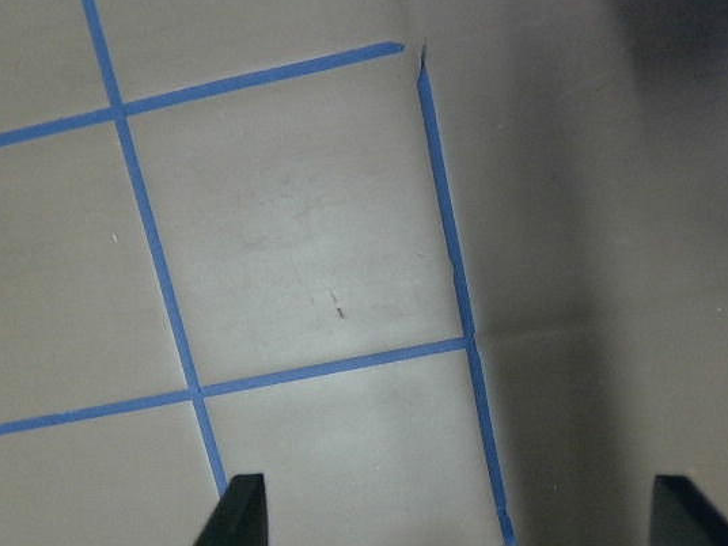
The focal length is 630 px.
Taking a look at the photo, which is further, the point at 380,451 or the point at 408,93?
the point at 380,451

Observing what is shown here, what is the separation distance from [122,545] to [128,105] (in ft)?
1.30

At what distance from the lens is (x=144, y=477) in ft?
1.89

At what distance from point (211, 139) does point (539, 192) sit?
0.27 metres

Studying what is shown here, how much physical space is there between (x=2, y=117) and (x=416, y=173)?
341mm

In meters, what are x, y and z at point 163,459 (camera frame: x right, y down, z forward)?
(-0.180, 0.168, 0.570)

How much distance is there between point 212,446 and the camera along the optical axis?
563mm

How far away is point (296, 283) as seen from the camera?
1.739ft

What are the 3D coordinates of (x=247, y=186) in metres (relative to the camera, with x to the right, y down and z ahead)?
(-0.094, -0.070, 0.520)

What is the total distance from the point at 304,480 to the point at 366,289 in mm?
183

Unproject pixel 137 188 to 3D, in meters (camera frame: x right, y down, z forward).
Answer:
(-0.186, -0.070, 0.530)

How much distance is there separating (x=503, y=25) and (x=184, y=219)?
0.976 feet

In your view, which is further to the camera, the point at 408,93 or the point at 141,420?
the point at 141,420

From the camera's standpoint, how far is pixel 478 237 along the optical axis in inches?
19.98

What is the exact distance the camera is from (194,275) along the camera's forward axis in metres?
0.54

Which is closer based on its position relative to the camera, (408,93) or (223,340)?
(408,93)

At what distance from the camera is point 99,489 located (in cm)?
58.2

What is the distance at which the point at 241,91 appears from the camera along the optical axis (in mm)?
507

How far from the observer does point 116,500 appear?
58.2cm

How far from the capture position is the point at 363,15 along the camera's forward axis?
48.8 centimetres

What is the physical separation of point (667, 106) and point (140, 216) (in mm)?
431
